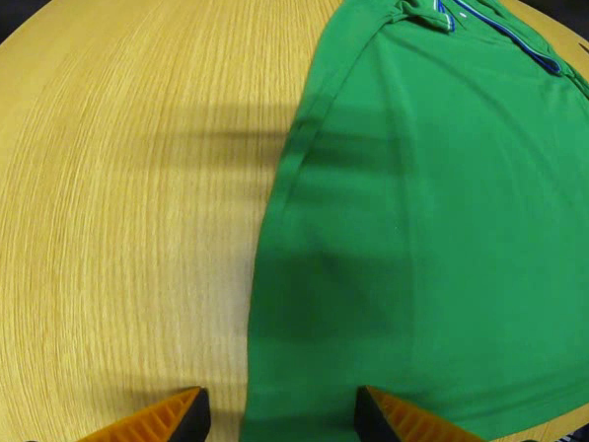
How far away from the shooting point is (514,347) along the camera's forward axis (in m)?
0.13

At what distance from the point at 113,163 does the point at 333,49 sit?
150 millimetres

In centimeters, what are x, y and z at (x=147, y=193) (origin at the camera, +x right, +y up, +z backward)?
(-7.0, 1.7, -14.1)

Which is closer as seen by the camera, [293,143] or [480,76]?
[293,143]

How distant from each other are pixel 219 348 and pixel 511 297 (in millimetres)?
151

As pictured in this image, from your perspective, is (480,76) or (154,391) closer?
(154,391)

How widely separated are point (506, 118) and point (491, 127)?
0.02 meters

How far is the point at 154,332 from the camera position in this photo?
0.406 ft

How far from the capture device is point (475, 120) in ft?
0.54

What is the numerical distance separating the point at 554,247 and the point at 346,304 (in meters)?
0.14

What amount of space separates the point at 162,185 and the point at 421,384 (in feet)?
0.54

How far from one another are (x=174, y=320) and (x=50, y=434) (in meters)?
0.12

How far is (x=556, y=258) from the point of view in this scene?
142 mm

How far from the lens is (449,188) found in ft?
0.49

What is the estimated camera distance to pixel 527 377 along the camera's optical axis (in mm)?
121

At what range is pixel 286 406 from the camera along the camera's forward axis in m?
0.12

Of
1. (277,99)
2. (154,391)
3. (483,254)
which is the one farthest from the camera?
(277,99)

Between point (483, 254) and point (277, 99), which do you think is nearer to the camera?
point (483, 254)

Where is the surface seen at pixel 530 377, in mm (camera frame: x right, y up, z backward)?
(137, -92, -121)

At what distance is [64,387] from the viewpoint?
4.28 inches

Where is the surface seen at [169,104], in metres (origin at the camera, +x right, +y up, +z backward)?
(-0.068, 0.077, -0.157)

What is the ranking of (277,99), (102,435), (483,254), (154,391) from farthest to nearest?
(277,99) > (483,254) > (154,391) > (102,435)

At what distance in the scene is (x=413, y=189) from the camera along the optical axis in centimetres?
14.8
